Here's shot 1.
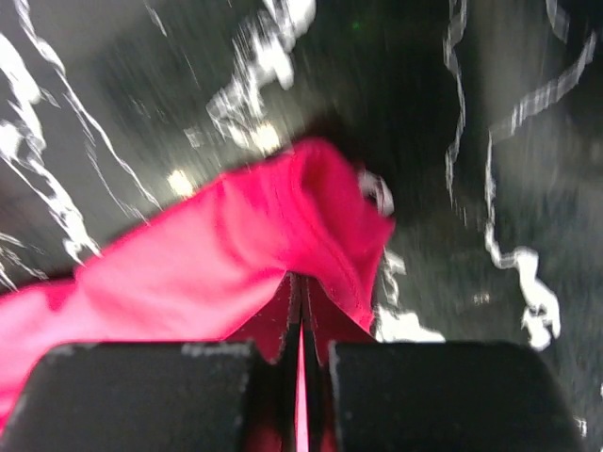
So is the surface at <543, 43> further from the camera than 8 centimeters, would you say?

yes

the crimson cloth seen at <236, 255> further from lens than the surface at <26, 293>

no

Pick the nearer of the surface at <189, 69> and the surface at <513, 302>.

Of the two, the surface at <189, 69> and the surface at <513, 302>, the one nearest the camera is the surface at <189, 69>.

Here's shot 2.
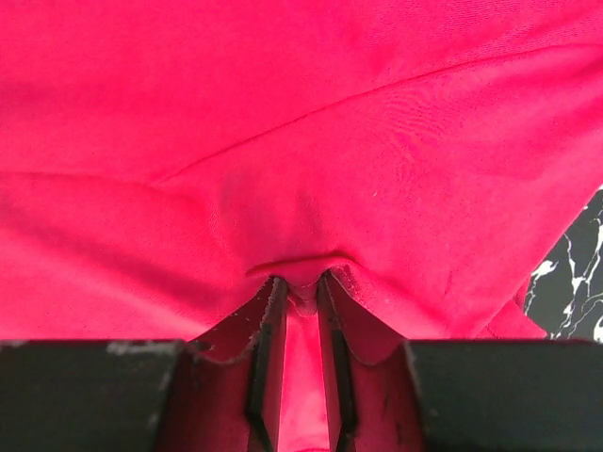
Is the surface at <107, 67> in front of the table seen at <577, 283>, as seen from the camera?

yes

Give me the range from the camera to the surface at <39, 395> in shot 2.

Seen from the camera, the surface at <39, 395> in shot 2 lies at a depth of 3.2 centimeters.

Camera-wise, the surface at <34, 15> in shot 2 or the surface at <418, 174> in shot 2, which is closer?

Of the surface at <34, 15> in shot 2 and the surface at <418, 174> in shot 2, the shallower in depth is the surface at <34, 15> in shot 2.

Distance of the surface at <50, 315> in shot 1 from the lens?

The z-distance from the camera to the surface at <50, 315> in shot 1 is 19.9 centimeters.

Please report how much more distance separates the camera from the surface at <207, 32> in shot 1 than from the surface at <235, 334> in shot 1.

The depth gap between the surface at <235, 334> in shot 1 and the farther surface at <207, 32> in shot 1 is 2.7 centimeters.

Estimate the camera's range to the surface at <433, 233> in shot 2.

The distance from the camera to the surface at <433, 233> in shot 2 is 16.0 centimeters.

